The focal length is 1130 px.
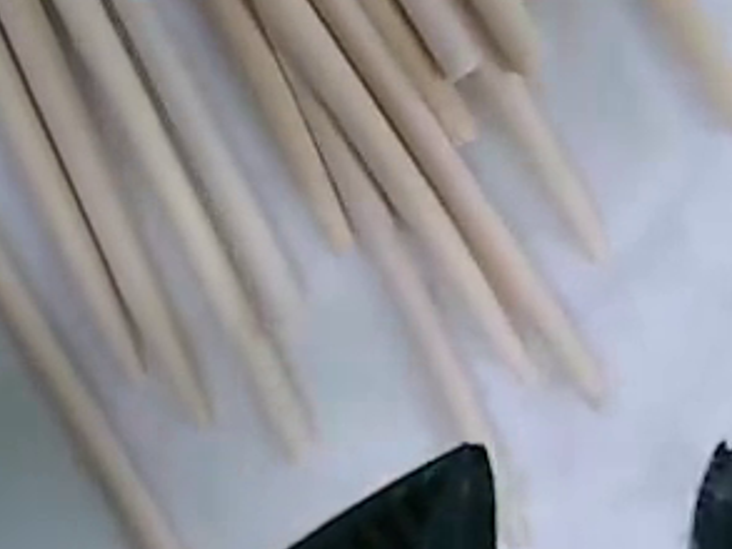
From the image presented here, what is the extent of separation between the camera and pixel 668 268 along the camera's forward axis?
0.16 m

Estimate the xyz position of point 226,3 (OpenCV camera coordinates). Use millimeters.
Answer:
(-17, -33, 144)

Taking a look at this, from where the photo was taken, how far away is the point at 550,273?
0.511 ft

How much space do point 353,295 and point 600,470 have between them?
4.5 cm

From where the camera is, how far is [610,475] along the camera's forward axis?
163mm

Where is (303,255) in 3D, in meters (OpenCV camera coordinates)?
(-0.008, -0.002, 0.155)

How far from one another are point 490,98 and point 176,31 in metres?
0.04

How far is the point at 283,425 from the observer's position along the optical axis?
0.16 m

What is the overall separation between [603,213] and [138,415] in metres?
0.07

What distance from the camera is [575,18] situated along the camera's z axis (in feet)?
0.48

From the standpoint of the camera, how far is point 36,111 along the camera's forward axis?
15.1 cm

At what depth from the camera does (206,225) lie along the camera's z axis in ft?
0.50

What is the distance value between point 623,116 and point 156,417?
0.08 m

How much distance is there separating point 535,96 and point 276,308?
4.5cm

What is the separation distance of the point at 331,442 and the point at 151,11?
62mm

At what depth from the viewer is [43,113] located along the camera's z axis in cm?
15.0

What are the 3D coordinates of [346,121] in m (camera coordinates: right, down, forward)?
(-0.002, -0.020, 0.147)

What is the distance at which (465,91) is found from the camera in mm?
148
